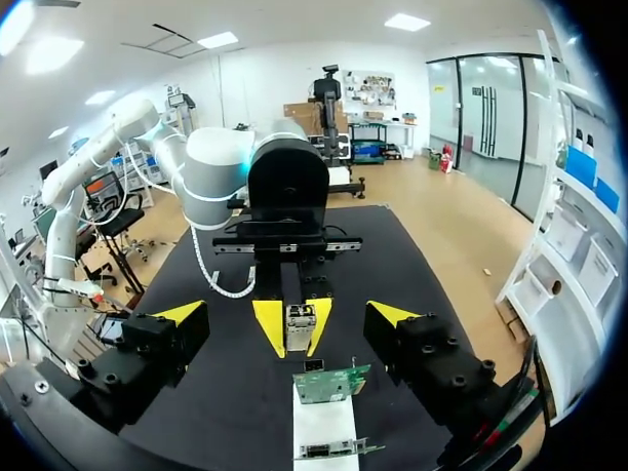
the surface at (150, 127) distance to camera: 370 mm.
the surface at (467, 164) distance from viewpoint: 3290 mm.
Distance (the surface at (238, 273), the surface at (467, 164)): 4500 mm.
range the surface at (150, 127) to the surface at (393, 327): 602 mm.
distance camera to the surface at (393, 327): 82 mm.
